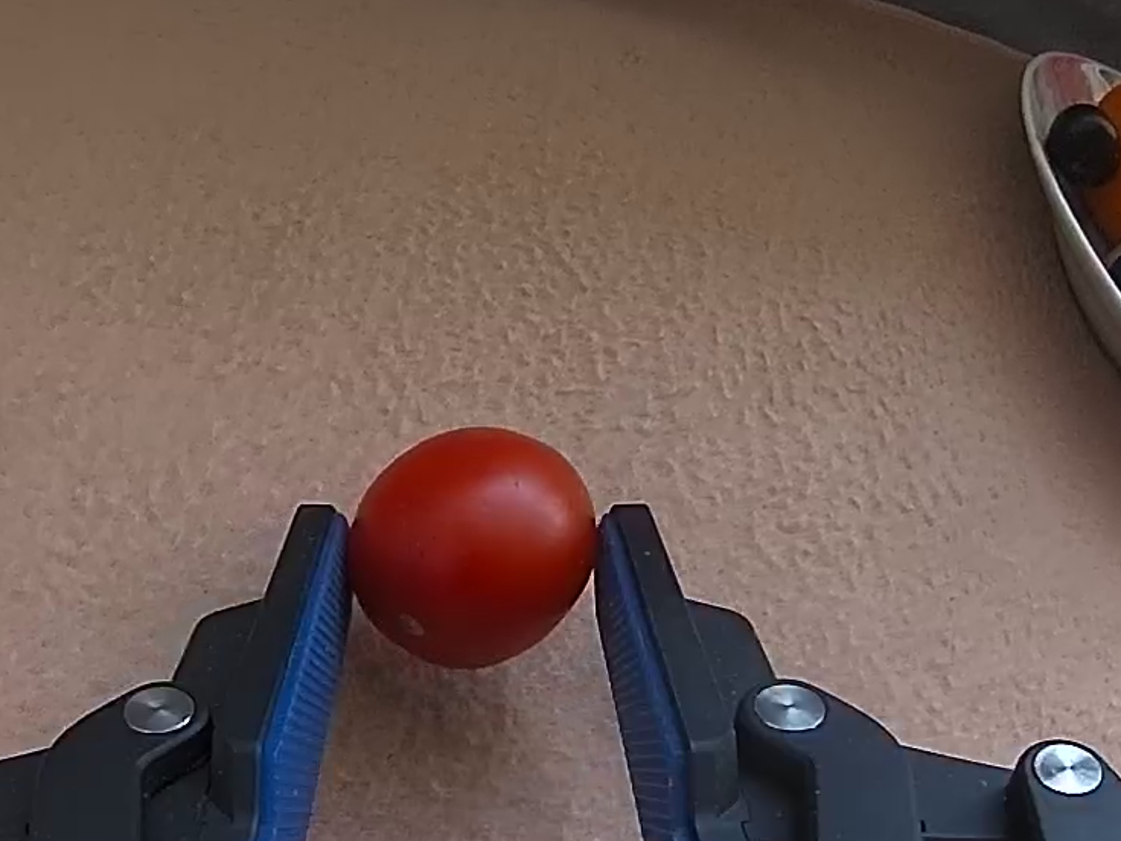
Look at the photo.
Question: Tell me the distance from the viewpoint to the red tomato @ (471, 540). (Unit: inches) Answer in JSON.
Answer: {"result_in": 4.3}

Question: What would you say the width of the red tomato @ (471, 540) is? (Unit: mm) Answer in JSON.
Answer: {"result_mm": 29}

